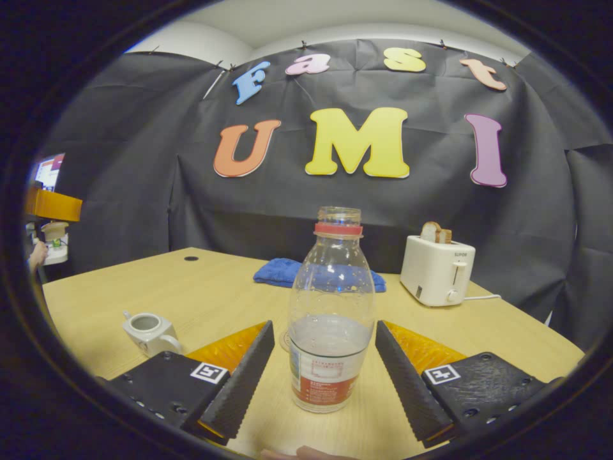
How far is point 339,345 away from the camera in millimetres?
111

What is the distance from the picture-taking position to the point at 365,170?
643 mm

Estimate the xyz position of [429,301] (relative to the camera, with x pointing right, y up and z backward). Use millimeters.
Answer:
(276, -185, -382)

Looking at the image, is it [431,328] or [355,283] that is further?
[431,328]

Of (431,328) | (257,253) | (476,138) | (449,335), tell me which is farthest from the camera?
(257,253)

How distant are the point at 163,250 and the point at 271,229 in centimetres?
81.9

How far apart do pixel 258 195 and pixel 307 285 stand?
74.9cm

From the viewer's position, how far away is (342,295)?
0.116 meters

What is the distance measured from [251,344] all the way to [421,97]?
0.924 m

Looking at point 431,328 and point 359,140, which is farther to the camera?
point 359,140

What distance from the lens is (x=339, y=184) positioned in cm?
68.3

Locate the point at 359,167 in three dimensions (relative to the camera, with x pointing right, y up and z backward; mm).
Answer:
(177, 241, -654)

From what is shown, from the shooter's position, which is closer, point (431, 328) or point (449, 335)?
point (449, 335)

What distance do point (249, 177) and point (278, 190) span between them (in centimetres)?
17.5

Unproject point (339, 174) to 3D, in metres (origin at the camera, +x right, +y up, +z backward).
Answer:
(0.110, 0.217, -0.683)

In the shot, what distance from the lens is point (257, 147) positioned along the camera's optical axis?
836 mm

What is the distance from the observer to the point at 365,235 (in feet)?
2.177

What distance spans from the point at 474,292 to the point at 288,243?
66.7cm

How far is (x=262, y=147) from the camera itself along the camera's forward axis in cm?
82.2

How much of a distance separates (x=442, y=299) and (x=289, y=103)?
1.018 metres

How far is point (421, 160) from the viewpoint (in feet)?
1.834

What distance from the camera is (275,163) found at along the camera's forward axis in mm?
789

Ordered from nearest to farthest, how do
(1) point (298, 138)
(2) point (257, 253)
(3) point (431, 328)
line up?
(3) point (431, 328) → (1) point (298, 138) → (2) point (257, 253)
